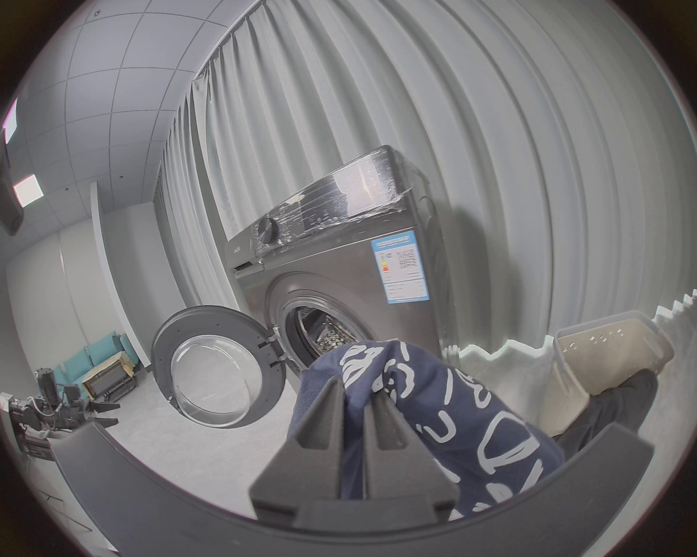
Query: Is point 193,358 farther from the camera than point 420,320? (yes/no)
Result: yes
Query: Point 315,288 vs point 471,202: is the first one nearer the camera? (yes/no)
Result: yes
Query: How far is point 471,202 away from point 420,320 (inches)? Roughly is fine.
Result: ~23 inches
